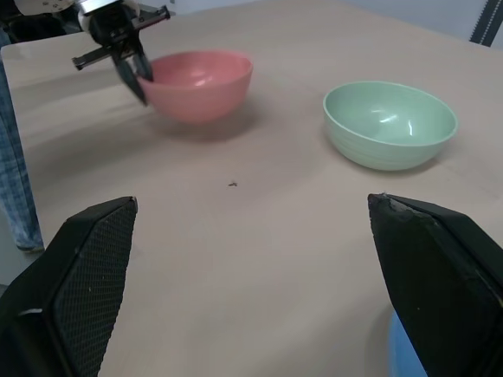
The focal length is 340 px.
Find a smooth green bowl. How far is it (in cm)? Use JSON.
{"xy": [386, 126], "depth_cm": 41.3}
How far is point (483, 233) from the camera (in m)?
0.068
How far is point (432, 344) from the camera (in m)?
0.069
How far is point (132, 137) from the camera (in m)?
0.407
